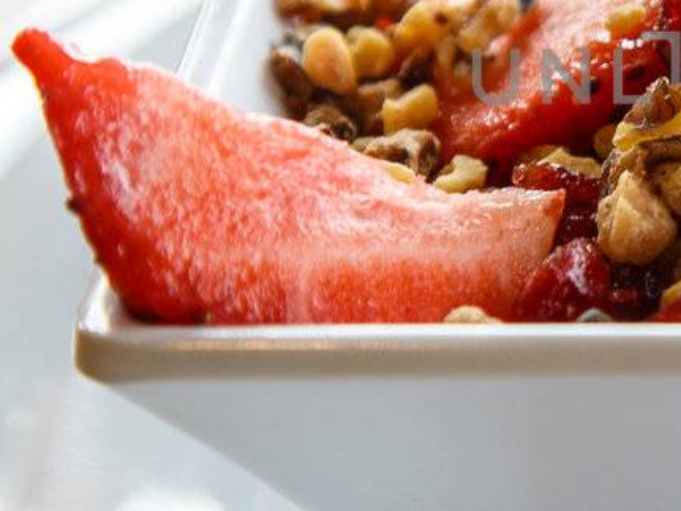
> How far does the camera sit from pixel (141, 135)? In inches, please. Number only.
13
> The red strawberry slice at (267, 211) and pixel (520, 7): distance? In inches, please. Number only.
2
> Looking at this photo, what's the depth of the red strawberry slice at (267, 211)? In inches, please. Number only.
13
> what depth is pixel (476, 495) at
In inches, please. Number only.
13
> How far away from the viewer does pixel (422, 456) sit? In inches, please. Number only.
13
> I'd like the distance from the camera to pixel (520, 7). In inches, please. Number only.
14
